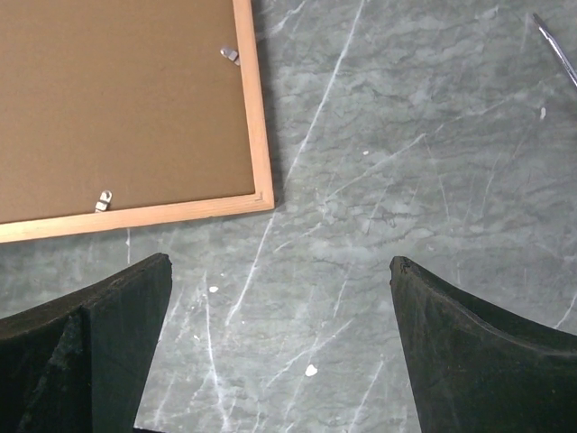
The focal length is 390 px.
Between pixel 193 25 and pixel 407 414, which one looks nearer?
pixel 407 414

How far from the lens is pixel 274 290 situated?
1.073 ft

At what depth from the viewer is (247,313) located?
0.333 meters

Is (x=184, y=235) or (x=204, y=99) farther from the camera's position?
(x=184, y=235)

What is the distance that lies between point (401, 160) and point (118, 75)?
24.0cm

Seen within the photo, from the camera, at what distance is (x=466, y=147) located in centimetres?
29.1

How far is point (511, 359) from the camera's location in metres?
0.065

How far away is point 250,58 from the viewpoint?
0.313m

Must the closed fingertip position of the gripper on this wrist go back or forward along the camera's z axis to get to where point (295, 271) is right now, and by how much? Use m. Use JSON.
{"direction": "forward", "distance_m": 0.173}

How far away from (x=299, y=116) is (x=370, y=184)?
0.080m

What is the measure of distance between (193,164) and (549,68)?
278 millimetres

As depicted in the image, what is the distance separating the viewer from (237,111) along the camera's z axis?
32.1 centimetres

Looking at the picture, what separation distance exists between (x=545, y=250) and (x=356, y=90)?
184 millimetres

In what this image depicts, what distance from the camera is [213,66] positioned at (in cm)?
32.3

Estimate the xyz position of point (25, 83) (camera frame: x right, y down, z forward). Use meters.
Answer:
(-0.214, -0.108, 0.318)

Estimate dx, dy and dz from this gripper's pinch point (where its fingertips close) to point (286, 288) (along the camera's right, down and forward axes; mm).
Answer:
(2, 41, 175)

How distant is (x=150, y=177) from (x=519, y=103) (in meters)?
0.289

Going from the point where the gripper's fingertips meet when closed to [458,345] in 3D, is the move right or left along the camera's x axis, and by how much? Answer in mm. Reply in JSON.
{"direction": "right", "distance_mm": 42}

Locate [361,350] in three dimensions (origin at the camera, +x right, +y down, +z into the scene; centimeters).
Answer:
(5.9, 10.7, 31.1)

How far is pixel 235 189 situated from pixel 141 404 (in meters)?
0.217

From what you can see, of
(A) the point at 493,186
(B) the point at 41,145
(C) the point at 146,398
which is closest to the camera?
(A) the point at 493,186

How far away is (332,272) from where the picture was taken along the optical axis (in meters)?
0.316

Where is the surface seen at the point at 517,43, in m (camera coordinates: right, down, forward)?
(0.169, -0.127, 0.282)

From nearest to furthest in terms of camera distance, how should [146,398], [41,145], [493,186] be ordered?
[493,186] < [41,145] < [146,398]

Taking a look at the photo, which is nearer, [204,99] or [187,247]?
[204,99]

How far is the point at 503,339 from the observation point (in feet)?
0.232

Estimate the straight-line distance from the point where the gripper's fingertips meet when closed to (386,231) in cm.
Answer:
17.6
